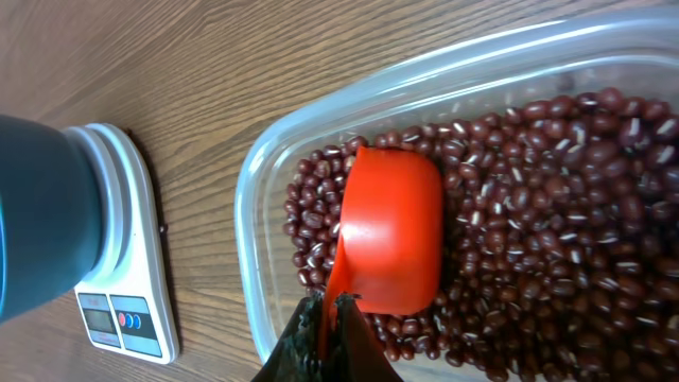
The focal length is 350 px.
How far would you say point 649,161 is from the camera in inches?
3.67

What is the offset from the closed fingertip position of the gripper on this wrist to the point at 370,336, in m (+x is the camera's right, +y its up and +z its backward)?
(0.007, 0.005, 0.025)

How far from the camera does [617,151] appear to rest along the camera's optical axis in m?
0.10

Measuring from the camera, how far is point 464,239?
128 millimetres

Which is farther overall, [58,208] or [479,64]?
[58,208]

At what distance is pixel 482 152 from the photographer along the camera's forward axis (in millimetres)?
121

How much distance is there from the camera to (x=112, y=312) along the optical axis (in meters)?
0.33

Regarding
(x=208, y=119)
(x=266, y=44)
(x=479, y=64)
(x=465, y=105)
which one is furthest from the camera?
(x=208, y=119)

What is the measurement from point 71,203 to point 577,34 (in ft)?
1.00

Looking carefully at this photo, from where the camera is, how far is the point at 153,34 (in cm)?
29.5

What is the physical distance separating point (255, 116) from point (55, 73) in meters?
0.35

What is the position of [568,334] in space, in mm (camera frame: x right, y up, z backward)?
(76, -48, -112)

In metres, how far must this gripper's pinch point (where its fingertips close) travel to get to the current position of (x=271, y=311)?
0.05

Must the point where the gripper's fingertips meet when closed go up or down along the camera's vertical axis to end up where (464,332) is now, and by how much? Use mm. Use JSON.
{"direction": "down", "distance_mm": 19}

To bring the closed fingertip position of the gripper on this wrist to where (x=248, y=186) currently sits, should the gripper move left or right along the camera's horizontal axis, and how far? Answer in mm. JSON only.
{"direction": "left", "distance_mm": 34}

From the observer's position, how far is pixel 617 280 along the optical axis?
0.10m

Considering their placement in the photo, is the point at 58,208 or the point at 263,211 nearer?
the point at 263,211

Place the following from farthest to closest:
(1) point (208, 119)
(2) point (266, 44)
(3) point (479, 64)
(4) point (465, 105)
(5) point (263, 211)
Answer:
(1) point (208, 119) → (2) point (266, 44) → (5) point (263, 211) → (4) point (465, 105) → (3) point (479, 64)

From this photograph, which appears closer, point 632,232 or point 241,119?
point 632,232

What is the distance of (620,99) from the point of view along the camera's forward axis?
0.311ft

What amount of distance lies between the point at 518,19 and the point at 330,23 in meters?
0.10

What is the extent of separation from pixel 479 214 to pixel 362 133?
0.05 m

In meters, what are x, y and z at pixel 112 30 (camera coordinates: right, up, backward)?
(-0.218, 0.155, -0.332)

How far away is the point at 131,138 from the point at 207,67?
0.13 meters

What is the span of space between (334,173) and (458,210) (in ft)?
0.16

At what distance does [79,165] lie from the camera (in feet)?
0.86

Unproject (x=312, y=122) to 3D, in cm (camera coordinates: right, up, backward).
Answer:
(-0.8, 2.3, -11.7)
